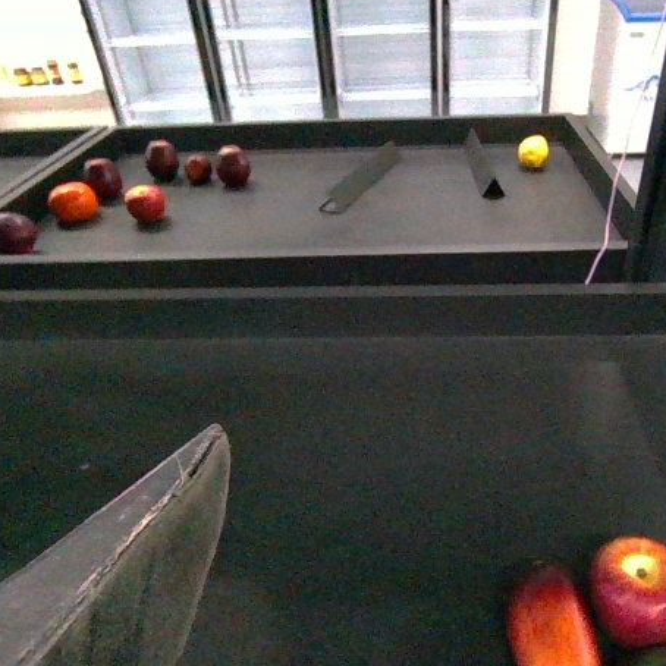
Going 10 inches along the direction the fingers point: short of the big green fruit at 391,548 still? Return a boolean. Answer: There isn't a big green fruit in this view.
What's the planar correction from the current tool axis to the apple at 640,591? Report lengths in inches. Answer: Right: 6.1 inches, down: 12.6 inches.
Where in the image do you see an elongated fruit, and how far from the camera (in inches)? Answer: 552,627, 16.6 inches
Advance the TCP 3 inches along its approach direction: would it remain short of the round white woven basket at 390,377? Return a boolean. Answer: I'd need a view that shows the round white woven basket, and this one doesn't.
